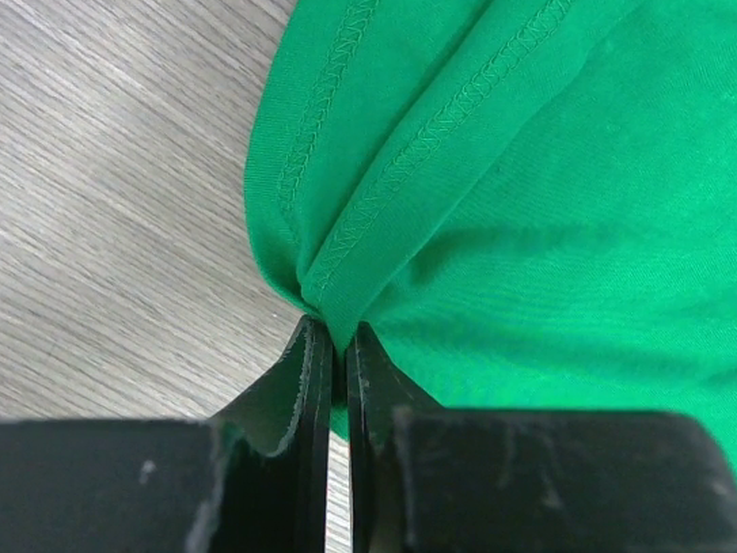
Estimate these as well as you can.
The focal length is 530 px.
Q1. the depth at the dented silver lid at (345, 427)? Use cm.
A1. Not in this picture.

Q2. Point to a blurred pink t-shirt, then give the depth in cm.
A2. Can't see any blurred pink t-shirt.

